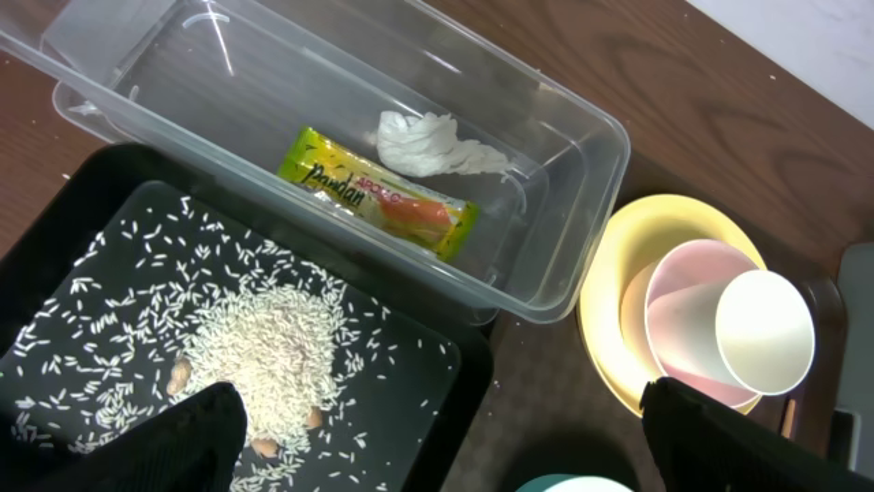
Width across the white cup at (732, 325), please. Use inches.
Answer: 2.5 inches
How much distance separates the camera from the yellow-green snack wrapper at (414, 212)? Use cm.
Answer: 30.9 centimeters
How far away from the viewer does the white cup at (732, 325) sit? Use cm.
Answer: 27.4 centimeters
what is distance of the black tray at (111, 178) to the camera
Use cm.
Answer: 27.2 centimeters
